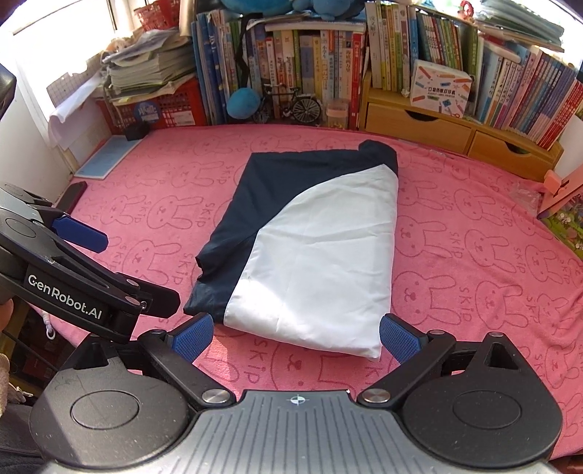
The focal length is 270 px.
pixel <360, 116> further from lens than pixel <374, 315>
Answer yes or no.
Yes.
Tell me the distance from the camera to pixel <89, 216>. Answer in cm. No need to be exact. Tell me briefly.
In camera coordinates, pixel <89, 216> has a depth of 45cm.
In this picture, how far from the camera is pixel <329, 195>? Answer in cm. No need to be exact. Tell me briefly.
Pixel <329, 195> sits 36cm from the camera.
Pixel <290, 88> vs pixel <466, 90>, which is nearer the lens? Use a full sentence.
Out of pixel <290, 88> and pixel <466, 90>, closest to the camera is pixel <466, 90>.
I need to know: is pixel <178, 193> over 100cm from the camera? Answer yes or no.
No.
How far would I have to move to get from pixel <290, 88> to pixel <374, 315> in a straight line? Answer in cm. No need to be exact. Tell me briefly.
As the crow flies, pixel <290, 88> to pixel <374, 315> is 51cm.
